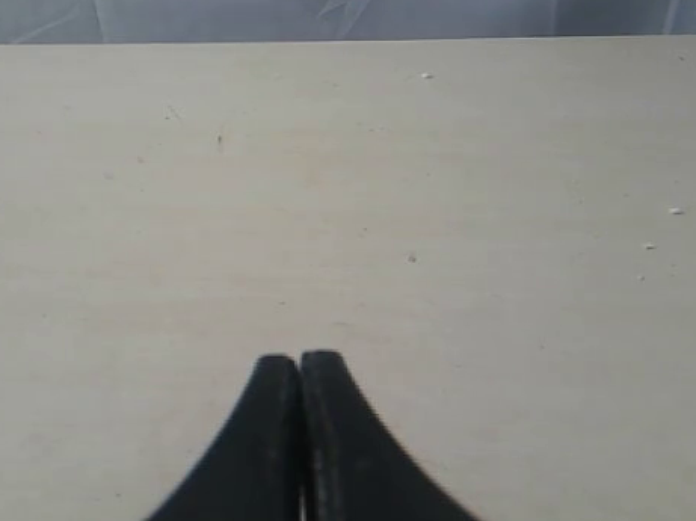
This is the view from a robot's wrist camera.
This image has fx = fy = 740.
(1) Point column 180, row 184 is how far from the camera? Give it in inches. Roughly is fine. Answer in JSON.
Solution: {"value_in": 19}
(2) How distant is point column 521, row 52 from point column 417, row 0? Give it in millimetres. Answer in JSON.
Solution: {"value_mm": 144}
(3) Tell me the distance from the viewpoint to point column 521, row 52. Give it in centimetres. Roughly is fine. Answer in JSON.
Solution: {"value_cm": 63}
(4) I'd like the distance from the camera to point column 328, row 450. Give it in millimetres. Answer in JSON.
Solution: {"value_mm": 88}
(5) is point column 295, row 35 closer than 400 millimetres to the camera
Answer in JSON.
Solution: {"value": false}
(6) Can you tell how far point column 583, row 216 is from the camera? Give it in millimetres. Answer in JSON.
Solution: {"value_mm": 449}
